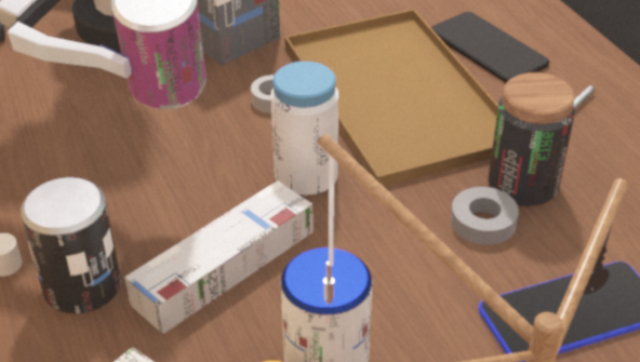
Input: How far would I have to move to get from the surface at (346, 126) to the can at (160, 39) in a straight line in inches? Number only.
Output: 12.1
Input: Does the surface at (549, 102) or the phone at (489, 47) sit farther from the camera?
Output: phone at (489, 47)
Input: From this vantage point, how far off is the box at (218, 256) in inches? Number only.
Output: 36.5
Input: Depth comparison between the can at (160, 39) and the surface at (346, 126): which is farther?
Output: surface at (346, 126)
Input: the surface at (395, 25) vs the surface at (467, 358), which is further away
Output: surface at (395, 25)
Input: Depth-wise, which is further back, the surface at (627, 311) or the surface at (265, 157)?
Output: surface at (265, 157)
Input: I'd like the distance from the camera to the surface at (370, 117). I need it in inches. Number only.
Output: 45.2
